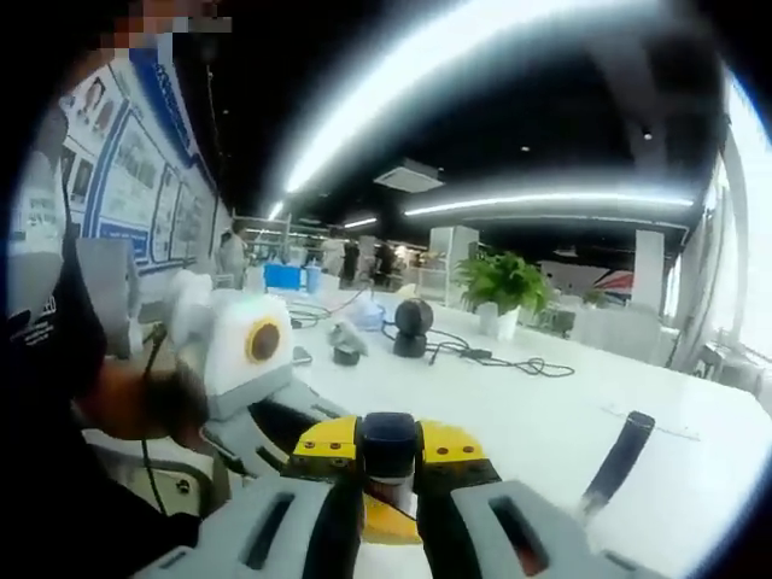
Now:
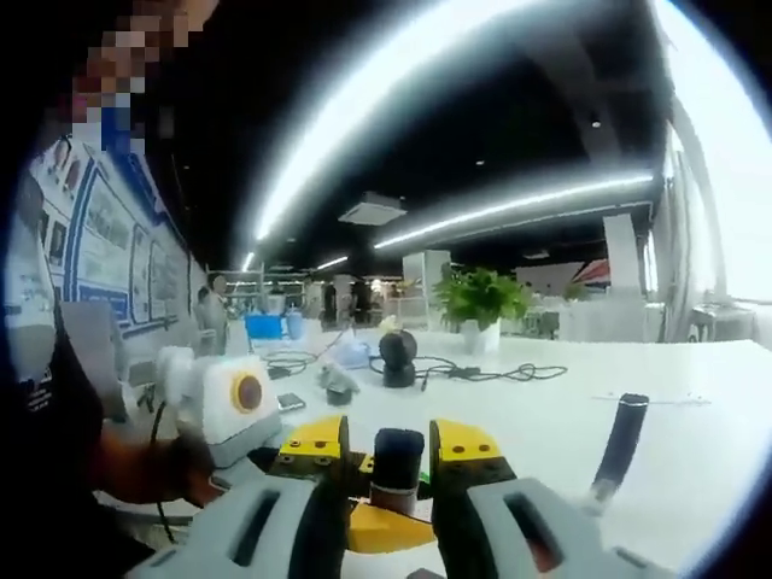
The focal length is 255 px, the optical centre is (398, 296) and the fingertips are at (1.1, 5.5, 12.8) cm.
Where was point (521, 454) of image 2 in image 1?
[519, 448]
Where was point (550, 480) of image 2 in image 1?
[538, 484]
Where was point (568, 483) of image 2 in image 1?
[558, 488]
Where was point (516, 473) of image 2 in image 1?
[501, 476]
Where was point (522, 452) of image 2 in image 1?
[521, 447]
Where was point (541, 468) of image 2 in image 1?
[534, 467]
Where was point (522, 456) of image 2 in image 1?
[520, 451]
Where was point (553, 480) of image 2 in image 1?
[541, 484]
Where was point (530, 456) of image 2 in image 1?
[527, 453]
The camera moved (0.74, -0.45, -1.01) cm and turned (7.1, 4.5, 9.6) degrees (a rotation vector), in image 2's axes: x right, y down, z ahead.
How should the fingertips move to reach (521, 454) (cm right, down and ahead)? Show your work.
Match in image 1: (519, 448)
Lens distortion: too large to triangulate
Depth by eye: about 26.3 cm
Right of the camera: about 16.5 cm
Down from the camera: about 21.2 cm
From the fingertips = (right, down, depth) - fingertips = (16.5, 21.2, 26.3) - (1.1, 5.5, 12.8) = (15.4, 15.7, 13.5) cm
Would closing now pinch that exact spot? no
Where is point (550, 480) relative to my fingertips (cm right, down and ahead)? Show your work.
Match in image 1: (538, 484)
Lens distortion: too large to triangulate
Depth by eye: about 19.3 cm
Right of the camera: about 17.4 cm
Down from the camera: about 21.1 cm
From the fingertips = (right, down, depth) - fingertips = (17.4, 21.1, 19.3) - (1.1, 5.5, 12.8) = (16.3, 15.6, 6.5) cm
Would closing now pinch that exact spot? no
